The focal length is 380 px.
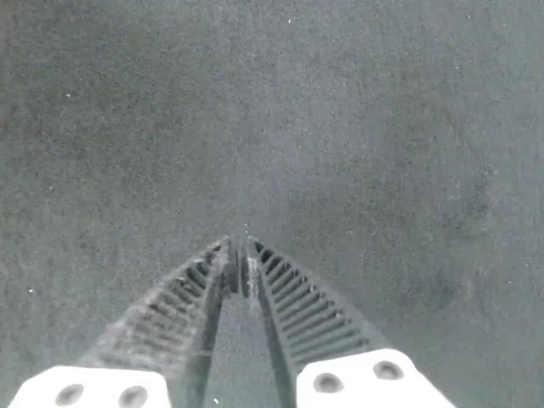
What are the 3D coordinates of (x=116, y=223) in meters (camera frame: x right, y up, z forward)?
(-0.068, -0.011, 0.174)

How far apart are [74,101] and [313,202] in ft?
0.40

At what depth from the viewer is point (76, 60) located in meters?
0.18

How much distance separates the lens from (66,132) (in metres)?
0.17

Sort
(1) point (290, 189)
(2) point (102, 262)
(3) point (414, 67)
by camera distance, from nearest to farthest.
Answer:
(2) point (102, 262)
(1) point (290, 189)
(3) point (414, 67)

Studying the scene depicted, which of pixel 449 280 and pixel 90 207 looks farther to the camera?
pixel 449 280

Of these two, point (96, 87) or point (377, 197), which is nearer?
point (96, 87)

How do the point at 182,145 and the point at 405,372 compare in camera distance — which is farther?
the point at 182,145

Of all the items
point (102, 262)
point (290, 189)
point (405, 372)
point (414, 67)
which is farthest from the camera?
point (414, 67)

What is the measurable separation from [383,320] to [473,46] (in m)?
0.16

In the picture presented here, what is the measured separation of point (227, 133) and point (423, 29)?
0.13 meters

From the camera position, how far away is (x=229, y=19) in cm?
19.5

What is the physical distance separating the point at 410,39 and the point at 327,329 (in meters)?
0.18

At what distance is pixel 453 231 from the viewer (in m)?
0.21

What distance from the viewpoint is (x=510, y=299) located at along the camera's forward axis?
0.684 ft

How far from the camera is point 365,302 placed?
7.60 inches

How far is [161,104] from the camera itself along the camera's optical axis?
0.603 ft

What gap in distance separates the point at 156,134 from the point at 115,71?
35 millimetres

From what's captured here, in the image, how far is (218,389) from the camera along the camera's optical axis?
17.5cm

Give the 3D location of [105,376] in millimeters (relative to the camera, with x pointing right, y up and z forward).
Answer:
(-31, -34, 74)

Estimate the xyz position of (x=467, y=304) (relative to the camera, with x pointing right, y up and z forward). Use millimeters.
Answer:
(105, -55, 203)

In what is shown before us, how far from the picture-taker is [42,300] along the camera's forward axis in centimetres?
16.5

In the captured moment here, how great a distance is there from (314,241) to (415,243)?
55 millimetres
